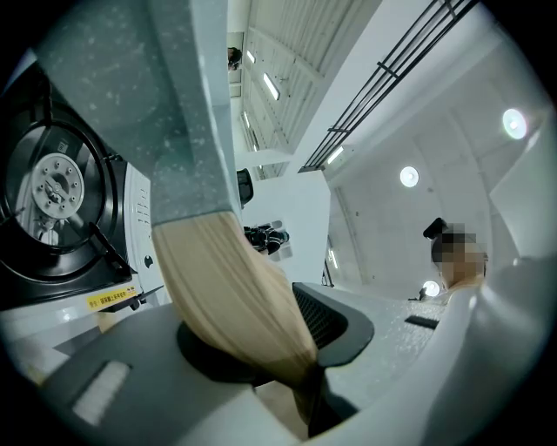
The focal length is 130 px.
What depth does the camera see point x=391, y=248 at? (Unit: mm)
3612 millimetres
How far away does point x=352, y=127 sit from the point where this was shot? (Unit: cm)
224.6 centimetres
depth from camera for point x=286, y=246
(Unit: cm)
311.4 centimetres
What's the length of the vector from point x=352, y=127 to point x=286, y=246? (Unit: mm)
3091 millimetres
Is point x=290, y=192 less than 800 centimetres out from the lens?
yes
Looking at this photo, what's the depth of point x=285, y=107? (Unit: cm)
258.0 centimetres
